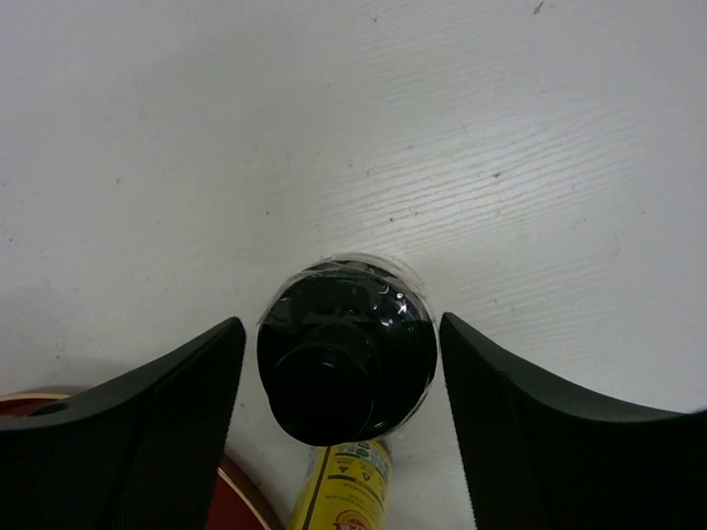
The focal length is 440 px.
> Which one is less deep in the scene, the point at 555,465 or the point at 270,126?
The nearer to the camera, of the point at 555,465 and the point at 270,126, is the point at 555,465.
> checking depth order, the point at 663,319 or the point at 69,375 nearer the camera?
Of the point at 69,375 and the point at 663,319, the one nearer the lens is the point at 663,319.
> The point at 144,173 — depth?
The range from the camera to the point at 144,173 is 10.0 in.
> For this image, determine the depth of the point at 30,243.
The estimated depth of the point at 30,243 from the camera is 10.3 in.
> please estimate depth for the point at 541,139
The estimated depth of the point at 541,139 from the camera is 9.1 in.
